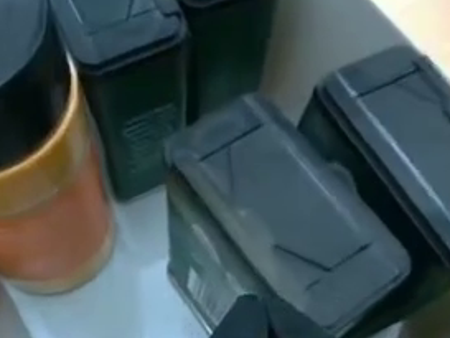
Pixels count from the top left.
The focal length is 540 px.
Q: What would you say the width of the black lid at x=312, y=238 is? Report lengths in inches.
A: 1.1 in.
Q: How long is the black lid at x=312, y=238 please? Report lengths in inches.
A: 2.2 in.
